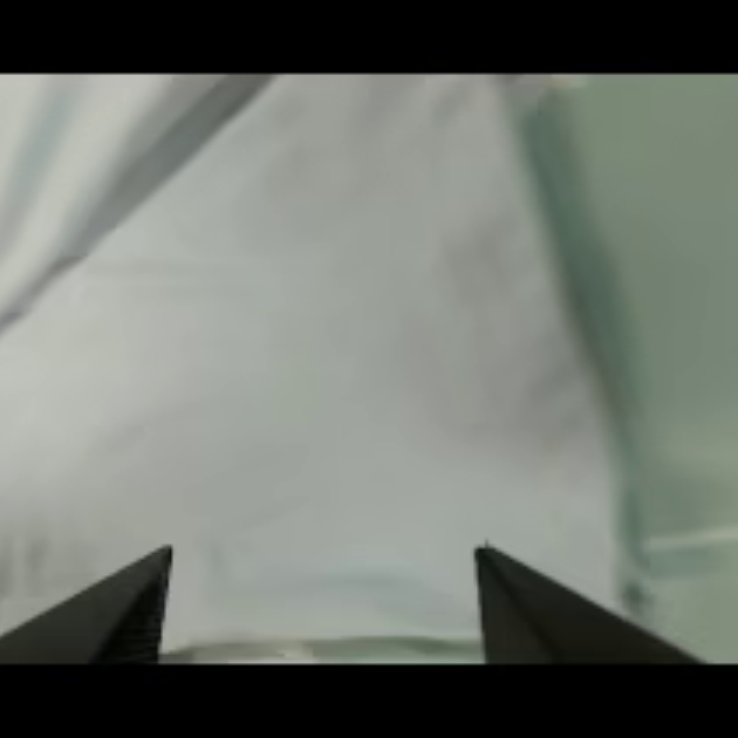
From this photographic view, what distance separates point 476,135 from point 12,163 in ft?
0.835

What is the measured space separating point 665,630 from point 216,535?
20.5 cm

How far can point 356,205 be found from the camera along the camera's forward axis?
10.23 inches

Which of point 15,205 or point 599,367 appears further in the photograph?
point 15,205

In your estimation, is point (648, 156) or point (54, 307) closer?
point (648, 156)

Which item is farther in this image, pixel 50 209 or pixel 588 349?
pixel 50 209

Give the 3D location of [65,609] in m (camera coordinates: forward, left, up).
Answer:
(0.148, 0.058, -0.046)

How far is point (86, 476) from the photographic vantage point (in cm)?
43.1

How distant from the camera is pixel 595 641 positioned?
0.141 metres

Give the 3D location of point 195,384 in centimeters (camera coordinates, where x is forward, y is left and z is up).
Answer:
(34.3, 7.5, -0.7)

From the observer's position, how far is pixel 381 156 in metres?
0.249

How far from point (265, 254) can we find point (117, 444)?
0.160m

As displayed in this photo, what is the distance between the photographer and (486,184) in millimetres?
228

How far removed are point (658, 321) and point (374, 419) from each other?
105mm

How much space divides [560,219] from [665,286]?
1.26 inches

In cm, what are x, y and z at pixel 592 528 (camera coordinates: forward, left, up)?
(23.6, -6.4, -4.6)

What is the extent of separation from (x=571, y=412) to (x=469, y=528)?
58mm

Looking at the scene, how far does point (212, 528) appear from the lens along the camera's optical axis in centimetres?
36.4

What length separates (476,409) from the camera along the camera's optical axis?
25.1 centimetres

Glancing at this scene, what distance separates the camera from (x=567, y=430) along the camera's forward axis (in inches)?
9.16

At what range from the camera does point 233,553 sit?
14.08 inches
